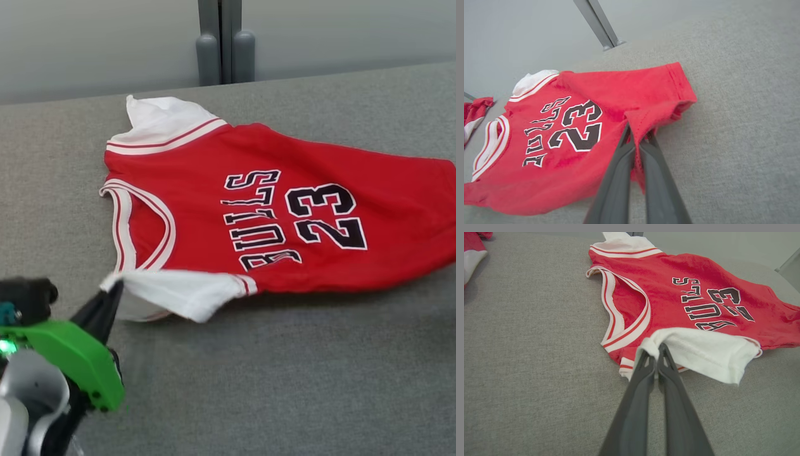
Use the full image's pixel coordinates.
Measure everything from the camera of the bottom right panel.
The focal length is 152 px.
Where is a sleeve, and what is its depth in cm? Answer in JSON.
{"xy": [708, 351], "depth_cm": 12.4}
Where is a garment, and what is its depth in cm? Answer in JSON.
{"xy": [671, 266], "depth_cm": 32.7}
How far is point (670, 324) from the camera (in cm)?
23.4
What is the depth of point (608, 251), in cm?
27.6
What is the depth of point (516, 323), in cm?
17.8
